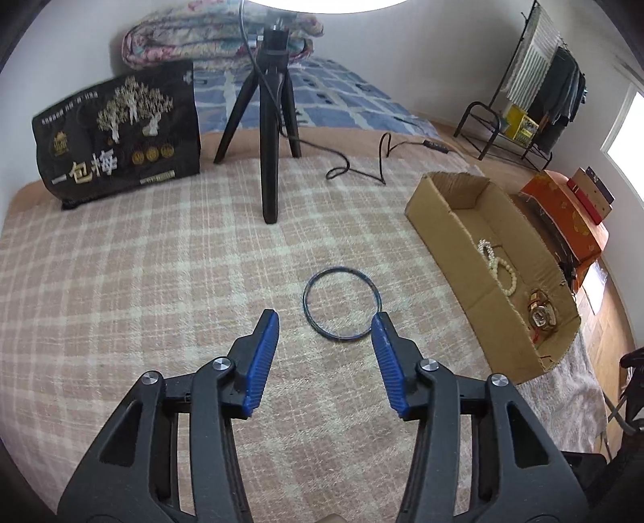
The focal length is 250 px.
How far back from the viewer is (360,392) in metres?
0.17

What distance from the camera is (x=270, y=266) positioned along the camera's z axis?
0.22 meters

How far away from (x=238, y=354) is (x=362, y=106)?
698 mm

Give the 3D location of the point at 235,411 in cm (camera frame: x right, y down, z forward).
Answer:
(-2.7, 4.9, 6.2)

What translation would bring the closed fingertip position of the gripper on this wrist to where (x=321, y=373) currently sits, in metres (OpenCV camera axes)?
(0.000, 0.057, 0.044)

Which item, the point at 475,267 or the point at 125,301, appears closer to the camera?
the point at 125,301

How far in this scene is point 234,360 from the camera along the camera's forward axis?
7.9 cm

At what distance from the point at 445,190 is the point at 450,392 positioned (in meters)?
0.30

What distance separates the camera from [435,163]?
1.414ft

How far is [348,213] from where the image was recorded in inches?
11.29

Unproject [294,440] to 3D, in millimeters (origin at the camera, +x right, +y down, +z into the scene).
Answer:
(-19, 132, 139)

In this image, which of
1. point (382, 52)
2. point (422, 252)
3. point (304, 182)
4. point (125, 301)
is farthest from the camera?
point (382, 52)

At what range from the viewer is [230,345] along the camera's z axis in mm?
172

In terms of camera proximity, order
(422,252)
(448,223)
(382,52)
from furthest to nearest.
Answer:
(382,52), (422,252), (448,223)

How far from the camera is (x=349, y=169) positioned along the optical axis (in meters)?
0.34

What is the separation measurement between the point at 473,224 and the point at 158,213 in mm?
424

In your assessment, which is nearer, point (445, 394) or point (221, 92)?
point (445, 394)

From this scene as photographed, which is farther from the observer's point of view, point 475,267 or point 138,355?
point 475,267

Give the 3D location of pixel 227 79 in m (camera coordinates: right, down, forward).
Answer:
(-0.297, -0.546, 0.595)

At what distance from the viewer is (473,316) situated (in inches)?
8.61

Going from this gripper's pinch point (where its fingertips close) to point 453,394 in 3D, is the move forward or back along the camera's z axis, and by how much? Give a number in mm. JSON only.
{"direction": "back", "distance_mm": 71}

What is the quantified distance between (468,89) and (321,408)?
2368 millimetres

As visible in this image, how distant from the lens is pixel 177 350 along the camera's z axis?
0.16 m

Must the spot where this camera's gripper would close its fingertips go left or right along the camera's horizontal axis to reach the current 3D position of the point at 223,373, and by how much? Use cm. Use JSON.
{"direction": "left", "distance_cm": 3.2}

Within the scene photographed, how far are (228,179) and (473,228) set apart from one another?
349 millimetres

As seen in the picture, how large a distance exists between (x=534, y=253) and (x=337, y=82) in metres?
0.85

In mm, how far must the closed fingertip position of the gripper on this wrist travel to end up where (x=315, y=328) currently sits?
70
